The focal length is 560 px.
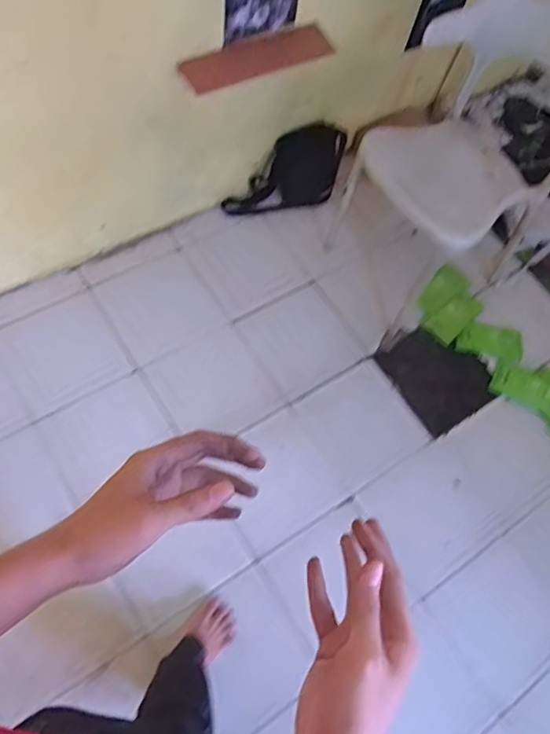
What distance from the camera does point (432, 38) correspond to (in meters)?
1.290

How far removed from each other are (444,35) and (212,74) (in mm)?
540

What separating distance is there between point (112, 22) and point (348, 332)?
953 millimetres

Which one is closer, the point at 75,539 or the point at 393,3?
the point at 75,539

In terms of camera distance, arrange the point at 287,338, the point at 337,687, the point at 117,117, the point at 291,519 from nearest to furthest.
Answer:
the point at 337,687
the point at 117,117
the point at 291,519
the point at 287,338

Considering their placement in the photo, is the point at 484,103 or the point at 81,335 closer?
the point at 81,335

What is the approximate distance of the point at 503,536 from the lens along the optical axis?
4.800ft

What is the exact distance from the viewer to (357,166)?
149.2 centimetres

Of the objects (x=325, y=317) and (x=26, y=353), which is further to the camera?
(x=325, y=317)

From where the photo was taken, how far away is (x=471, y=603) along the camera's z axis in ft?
4.557

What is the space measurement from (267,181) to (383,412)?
0.817m

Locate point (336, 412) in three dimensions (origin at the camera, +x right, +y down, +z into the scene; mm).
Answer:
(167, 124, 1524)

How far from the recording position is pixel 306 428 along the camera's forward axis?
4.947 ft

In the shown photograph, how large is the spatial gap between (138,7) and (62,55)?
178mm

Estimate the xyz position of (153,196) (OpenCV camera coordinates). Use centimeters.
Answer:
(-33.5, -47.2, 155.7)

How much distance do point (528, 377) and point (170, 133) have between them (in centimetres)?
118.8

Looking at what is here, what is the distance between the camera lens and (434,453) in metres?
1.523

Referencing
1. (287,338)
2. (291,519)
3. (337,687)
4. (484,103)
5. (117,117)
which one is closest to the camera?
(337,687)

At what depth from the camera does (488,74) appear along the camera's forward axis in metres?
2.081

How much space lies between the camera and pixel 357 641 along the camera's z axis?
342 mm

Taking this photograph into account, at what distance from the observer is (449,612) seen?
1381mm

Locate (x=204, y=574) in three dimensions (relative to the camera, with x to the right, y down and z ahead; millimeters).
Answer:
(-164, 483, 1312)

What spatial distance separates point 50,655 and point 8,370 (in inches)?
27.84
